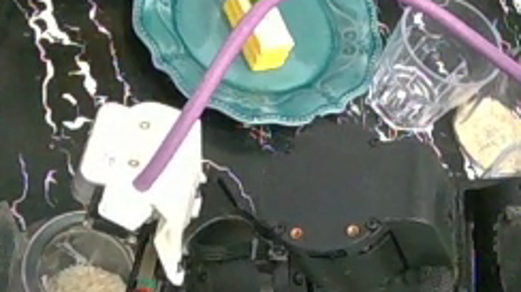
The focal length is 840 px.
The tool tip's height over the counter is 408mm.
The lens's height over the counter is 541mm.
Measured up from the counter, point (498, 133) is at 41mm.
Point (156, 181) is 232mm above the counter.
